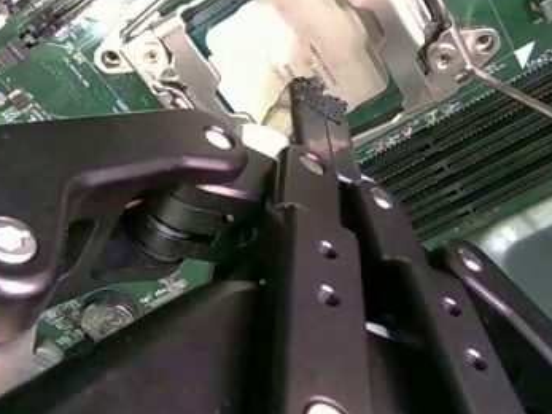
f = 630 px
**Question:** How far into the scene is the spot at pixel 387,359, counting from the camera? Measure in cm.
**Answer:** Maybe 9.0 centimetres.

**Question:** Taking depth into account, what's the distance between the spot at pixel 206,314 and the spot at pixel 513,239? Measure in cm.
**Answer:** approx 16.2 centimetres

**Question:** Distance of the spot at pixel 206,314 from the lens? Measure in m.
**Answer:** The camera is 0.081 metres from the spot at pixel 206,314.

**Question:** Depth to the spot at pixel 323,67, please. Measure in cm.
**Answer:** Looks like 17.6 centimetres.

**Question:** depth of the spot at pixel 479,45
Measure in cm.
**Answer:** Its depth is about 18.3 centimetres.

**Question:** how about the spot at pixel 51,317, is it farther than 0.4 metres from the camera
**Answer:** No.

